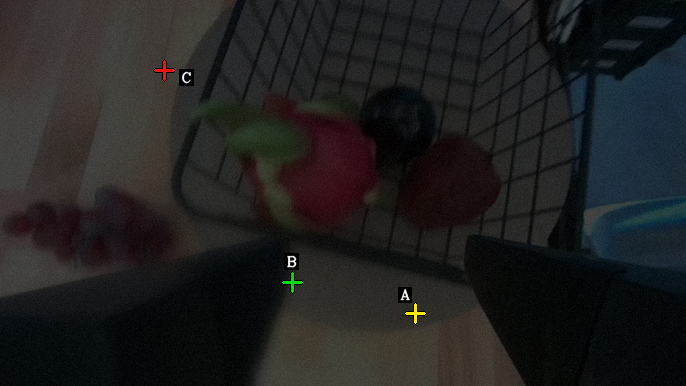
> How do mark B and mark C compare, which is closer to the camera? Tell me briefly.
Looks like mark B.
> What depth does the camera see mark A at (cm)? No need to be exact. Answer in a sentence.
The depth is 29 cm.
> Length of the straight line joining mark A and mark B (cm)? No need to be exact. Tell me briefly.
approx 11 cm
